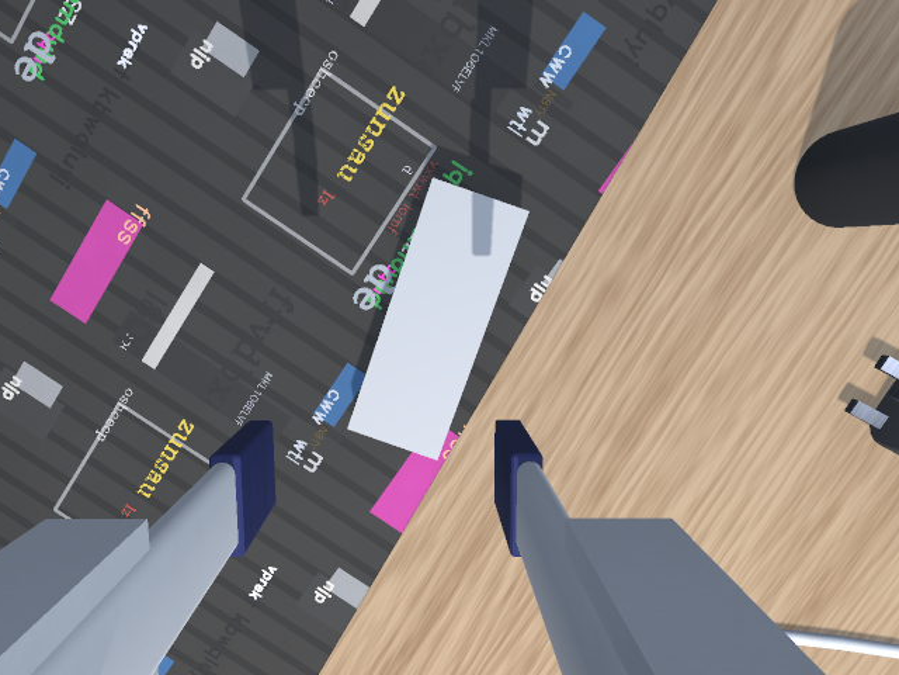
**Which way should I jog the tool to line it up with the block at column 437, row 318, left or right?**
right

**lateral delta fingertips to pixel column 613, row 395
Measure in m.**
right 0.097

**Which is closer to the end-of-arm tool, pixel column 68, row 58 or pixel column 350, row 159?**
pixel column 350, row 159

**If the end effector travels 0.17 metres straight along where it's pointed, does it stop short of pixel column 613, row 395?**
no

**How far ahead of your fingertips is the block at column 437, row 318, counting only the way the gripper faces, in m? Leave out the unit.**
0.094

